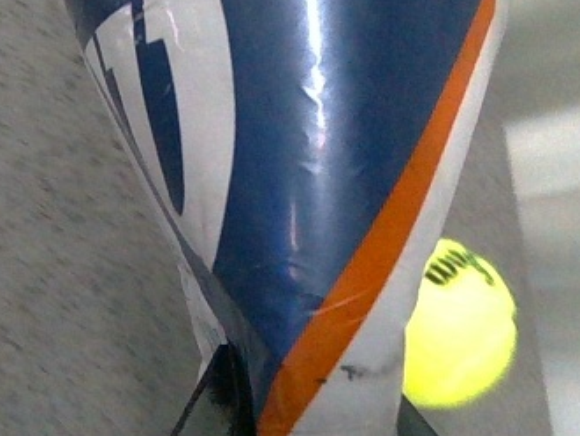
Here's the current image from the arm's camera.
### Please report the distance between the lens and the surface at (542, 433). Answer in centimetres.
42.2

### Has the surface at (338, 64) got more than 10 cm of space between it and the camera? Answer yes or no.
No

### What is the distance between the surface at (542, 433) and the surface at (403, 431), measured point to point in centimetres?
38.0

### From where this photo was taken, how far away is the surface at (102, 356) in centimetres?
21.6

